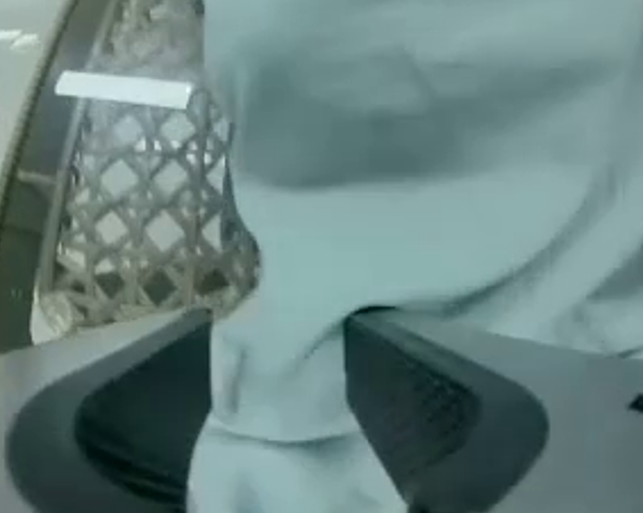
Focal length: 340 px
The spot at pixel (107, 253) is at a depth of 23.4 cm.
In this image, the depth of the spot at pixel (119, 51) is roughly 24.0 cm.
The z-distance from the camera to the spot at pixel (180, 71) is 24.5 cm.
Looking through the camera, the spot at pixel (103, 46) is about 23.9 cm away.
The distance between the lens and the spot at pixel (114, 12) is 24.0 cm.
